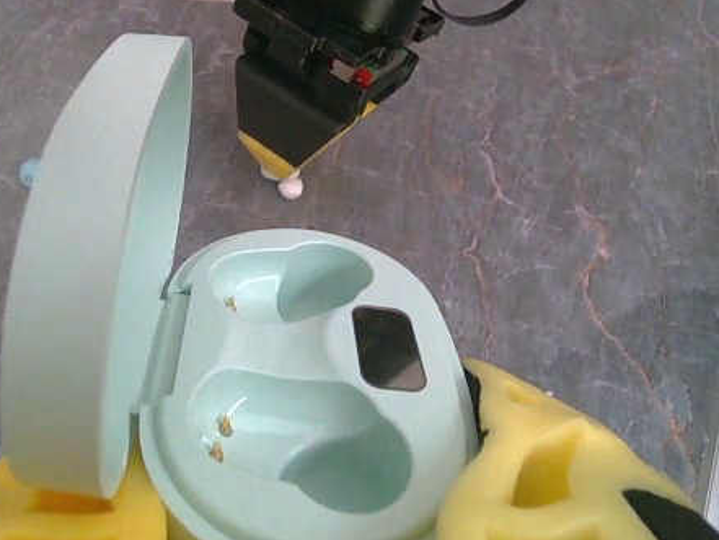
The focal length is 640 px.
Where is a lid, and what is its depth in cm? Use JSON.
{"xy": [93, 260], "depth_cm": 5.7}
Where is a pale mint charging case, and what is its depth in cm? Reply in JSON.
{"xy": [286, 462], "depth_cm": 7.5}
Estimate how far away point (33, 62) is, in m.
0.38
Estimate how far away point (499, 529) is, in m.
0.06
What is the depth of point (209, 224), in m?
0.34
